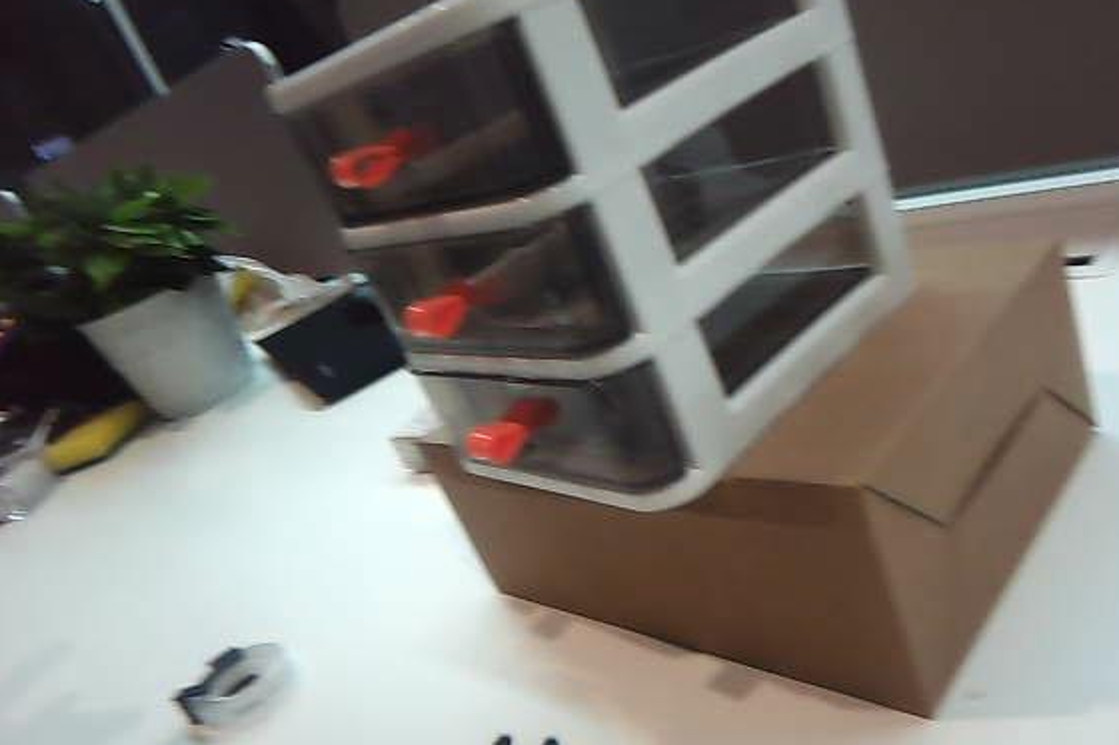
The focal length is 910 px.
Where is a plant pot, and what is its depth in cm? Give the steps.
Pixel: (174, 344)
Endpoints: (147, 299), (194, 412)
Size in the image = √((194 − 147)² + (412 − 299)²) = 122 px
True size ≈ 13.9 cm
Distance = focal length × true size / size in the image = 910 × 13.9 / 122 = 103.7 cm
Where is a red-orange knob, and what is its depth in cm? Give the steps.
Pixel: (436, 316)
Endpoints: (402, 315), (464, 315)
Size in the image = 464 − 402 = 62 px
True size ≈ 2.1 cm
Distance = focal length × true size / size in the image = 910 × 2.1 / 62 = 30.8 cm
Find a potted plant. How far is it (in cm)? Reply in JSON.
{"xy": [112, 260], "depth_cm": 90.6}
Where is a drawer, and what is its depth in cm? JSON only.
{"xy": [600, 434], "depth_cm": 29.5}
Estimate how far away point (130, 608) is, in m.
0.628
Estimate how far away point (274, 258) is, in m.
1.418
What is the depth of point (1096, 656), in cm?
30.1
